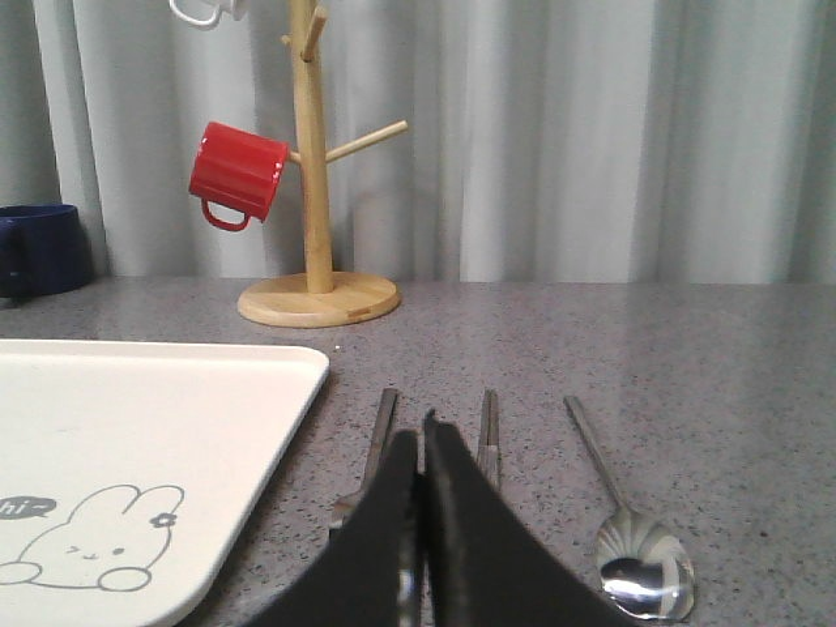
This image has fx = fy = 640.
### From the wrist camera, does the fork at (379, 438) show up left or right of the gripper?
Should be left.

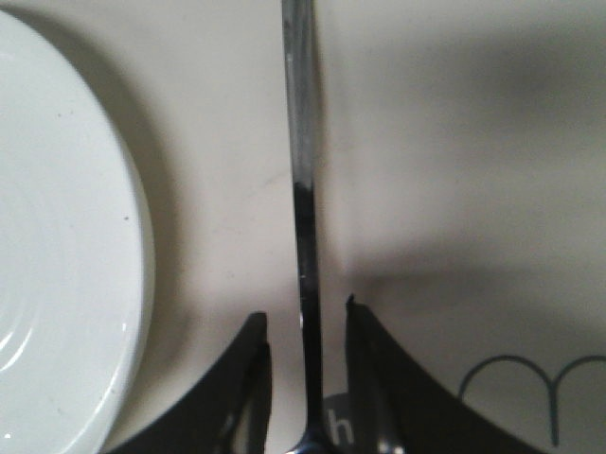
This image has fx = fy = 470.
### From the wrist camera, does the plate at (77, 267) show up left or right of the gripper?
Should be left.

